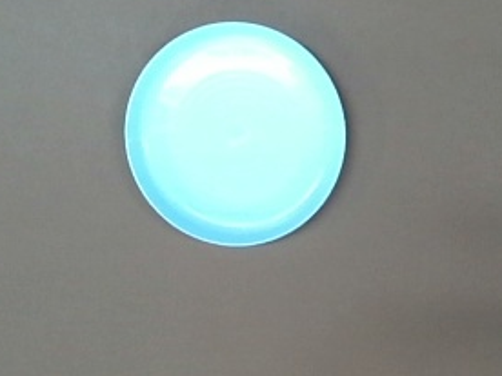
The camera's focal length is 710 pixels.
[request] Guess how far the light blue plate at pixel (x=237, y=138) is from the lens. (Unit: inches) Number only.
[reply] 23.7
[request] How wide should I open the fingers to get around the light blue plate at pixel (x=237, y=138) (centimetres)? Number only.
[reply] 18.4
